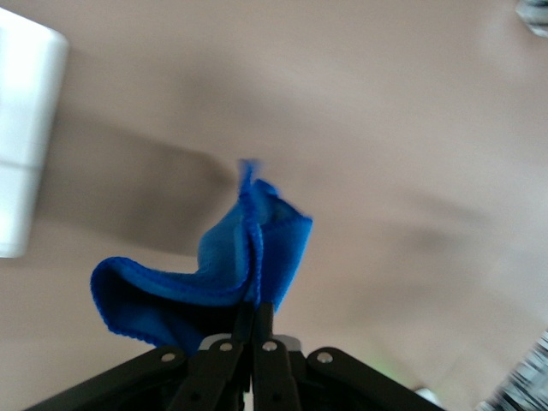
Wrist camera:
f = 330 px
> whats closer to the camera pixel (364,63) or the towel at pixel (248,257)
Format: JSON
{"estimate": "towel at pixel (248,257)"}
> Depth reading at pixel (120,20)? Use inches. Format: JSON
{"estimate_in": 12.1}
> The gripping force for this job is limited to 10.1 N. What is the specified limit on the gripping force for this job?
10.1 N
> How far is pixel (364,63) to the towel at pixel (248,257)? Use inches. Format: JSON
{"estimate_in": 14.7}
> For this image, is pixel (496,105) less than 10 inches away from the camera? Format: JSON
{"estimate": false}
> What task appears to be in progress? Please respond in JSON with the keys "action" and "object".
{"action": "holding or lifting", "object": "blue cloth"}
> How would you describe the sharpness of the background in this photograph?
Blurry and out of focus.
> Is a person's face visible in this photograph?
No, there is no face visible in this photograph.
